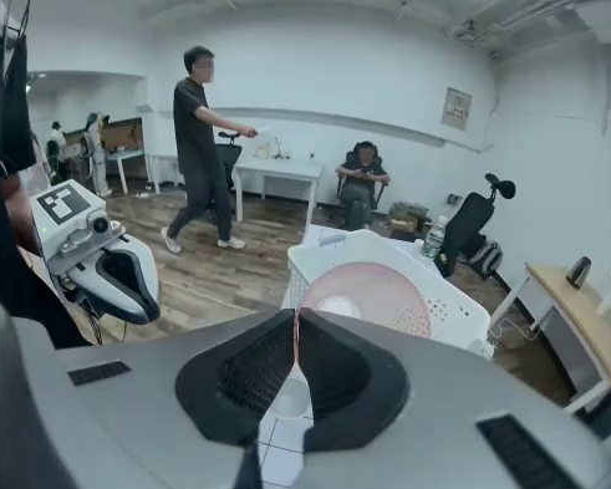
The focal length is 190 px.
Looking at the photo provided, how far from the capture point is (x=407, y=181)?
103.21 inches

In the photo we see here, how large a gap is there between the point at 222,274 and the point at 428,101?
132.11 inches

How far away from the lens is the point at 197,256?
1757 millimetres

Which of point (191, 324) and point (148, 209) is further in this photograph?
point (148, 209)

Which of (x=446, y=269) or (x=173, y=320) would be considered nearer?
(x=173, y=320)

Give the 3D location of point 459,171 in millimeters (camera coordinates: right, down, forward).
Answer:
(2448, -1074, 2359)

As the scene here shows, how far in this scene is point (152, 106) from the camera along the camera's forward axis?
88.84 inches

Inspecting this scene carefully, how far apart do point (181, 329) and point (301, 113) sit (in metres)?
2.891

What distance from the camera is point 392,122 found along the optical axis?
2176 mm

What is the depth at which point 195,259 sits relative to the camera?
172.2 centimetres

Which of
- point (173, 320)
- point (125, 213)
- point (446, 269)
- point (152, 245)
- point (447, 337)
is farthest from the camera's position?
point (125, 213)

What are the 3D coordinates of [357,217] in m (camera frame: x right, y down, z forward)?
(0.582, -0.296, 2.037)

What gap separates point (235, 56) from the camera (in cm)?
184.8

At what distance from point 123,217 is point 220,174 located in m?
1.997

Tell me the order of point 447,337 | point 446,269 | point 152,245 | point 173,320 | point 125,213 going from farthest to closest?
point 125,213
point 152,245
point 446,269
point 173,320
point 447,337

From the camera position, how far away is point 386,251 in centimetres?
45.6

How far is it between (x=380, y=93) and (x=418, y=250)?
2458 millimetres

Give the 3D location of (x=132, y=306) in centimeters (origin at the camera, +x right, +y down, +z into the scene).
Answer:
(-14.9, 6.0, 12.7)

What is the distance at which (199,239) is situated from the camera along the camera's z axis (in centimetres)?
198.7

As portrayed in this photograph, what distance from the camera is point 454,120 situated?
196.1cm

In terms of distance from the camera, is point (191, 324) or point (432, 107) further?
point (432, 107)

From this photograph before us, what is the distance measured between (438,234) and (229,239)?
183.2 cm

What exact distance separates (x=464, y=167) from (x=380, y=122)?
1.553 metres
